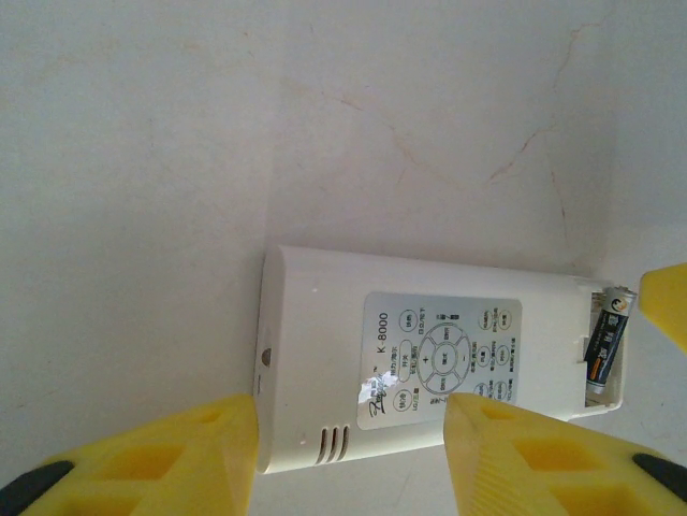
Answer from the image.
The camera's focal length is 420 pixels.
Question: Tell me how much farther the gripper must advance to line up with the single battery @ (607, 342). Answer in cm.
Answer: About 6.2 cm.

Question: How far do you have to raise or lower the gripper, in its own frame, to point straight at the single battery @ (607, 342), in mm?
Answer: Move 27 mm down.

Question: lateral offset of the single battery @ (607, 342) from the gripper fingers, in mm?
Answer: Around 99 mm right.

